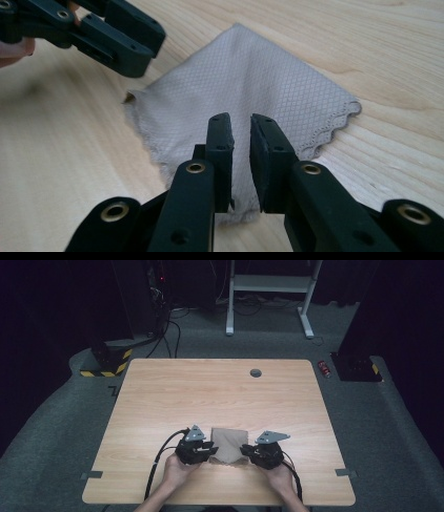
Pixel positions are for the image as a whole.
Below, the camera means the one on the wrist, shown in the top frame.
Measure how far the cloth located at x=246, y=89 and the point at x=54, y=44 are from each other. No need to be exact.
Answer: About 122 millimeters
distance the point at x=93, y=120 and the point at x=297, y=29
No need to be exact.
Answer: About 192 millimeters
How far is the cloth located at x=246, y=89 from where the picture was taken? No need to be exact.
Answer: About 171 millimeters
